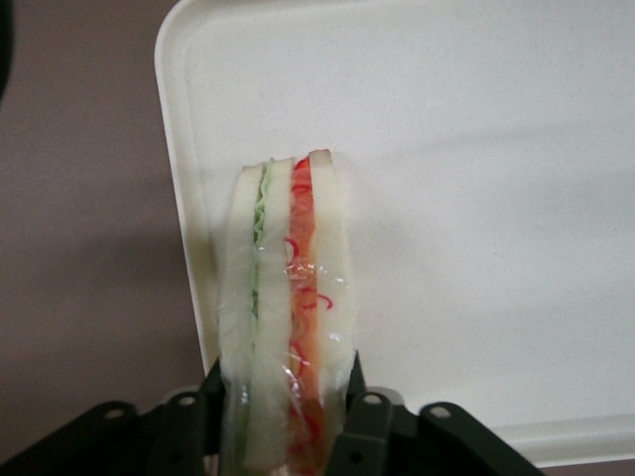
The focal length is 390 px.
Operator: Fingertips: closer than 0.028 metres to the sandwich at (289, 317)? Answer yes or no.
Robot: No
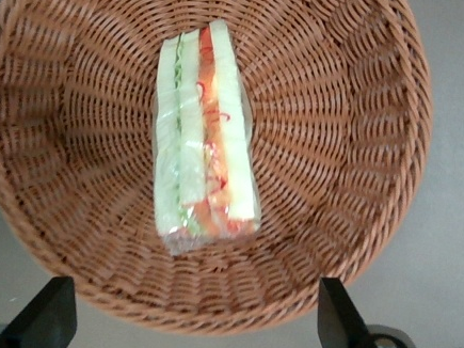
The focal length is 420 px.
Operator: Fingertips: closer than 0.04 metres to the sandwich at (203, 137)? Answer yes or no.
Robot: No
